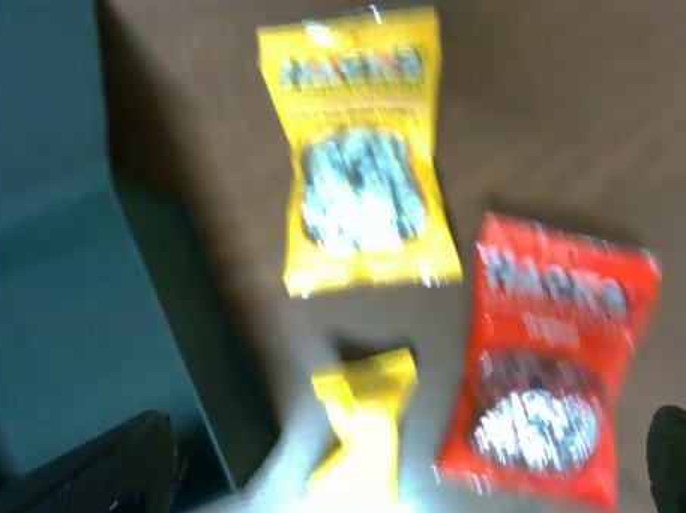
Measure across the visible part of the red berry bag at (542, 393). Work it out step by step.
Actual span: about 16.0 cm
Edge pixels: (524, 491), (573, 236)
Apparent span = sqrt((573 - 524)^2 + (491 - 236)^2) = 260 px
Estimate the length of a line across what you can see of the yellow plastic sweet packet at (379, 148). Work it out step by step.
Actual span: about 9.0 cm
Edge pixels: (291, 157), (434, 144)
Apparent span = sqrt((434 - 291)^2 + (157 - 144)^2) = 144 px
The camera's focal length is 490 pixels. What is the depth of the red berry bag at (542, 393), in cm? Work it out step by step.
Distance from the camera = focal length * actual span / apparent span = 490 * 16.0 / 260 = 30.2 cm
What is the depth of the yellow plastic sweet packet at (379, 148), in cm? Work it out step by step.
Distance from the camera = focal length * actual span / apparent span = 490 * 9.0 / 144 = 30.6 cm
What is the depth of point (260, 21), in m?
0.33
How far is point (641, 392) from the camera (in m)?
0.33
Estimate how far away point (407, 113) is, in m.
0.30
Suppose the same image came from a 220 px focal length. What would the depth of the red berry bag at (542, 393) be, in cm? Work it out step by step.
Distance from the camera = focal length * actual span / apparent span = 220 * 16.0 / 260 = 13.5 cm
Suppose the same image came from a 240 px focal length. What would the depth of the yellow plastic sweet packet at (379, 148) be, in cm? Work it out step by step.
Distance from the camera = focal length * actual span / apparent span = 240 * 9.0 / 144 = 15.0 cm
